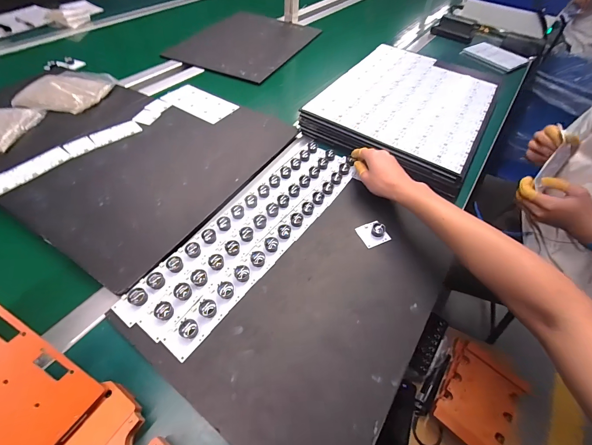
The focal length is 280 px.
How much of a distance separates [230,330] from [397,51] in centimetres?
88.7

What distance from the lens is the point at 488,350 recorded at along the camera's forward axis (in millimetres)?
961

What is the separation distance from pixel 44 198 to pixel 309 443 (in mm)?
561

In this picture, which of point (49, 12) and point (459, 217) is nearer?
point (459, 217)

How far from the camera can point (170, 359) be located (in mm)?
351

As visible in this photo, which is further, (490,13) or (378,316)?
(490,13)

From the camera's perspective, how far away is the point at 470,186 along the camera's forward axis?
1.925 feet

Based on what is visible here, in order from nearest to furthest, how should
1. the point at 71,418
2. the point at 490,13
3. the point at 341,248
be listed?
1. the point at 71,418
2. the point at 341,248
3. the point at 490,13

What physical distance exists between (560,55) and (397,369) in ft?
6.391

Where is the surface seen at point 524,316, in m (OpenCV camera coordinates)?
(0.261, 0.107, 0.316)

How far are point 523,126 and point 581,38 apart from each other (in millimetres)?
549

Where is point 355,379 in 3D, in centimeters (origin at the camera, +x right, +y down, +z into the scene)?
(7.4, 19.5, 34.5)

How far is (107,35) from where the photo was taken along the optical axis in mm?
998

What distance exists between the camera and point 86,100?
2.134 feet

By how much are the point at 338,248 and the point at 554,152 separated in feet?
1.499

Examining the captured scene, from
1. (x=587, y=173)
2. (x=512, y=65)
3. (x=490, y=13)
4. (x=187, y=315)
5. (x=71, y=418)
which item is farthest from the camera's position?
(x=490, y=13)

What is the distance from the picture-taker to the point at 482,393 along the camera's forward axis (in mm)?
760

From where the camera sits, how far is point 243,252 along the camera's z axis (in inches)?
17.69

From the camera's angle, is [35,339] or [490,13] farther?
[490,13]

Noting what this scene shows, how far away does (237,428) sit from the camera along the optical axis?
311mm

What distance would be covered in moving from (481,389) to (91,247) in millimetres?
978

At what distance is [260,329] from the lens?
37.6cm

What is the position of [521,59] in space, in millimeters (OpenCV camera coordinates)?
(733, -529, 897)
